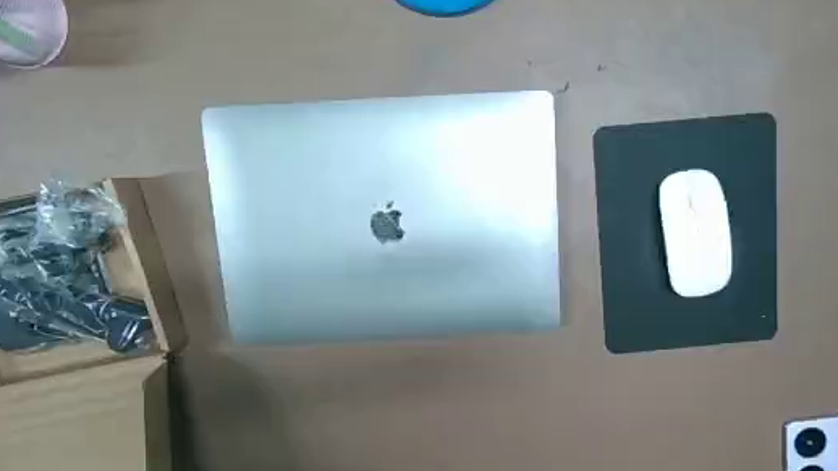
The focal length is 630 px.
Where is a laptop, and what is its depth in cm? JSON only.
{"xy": [379, 219], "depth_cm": 55.8}
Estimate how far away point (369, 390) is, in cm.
59.6
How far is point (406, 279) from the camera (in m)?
0.570
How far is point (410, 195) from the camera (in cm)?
55.4
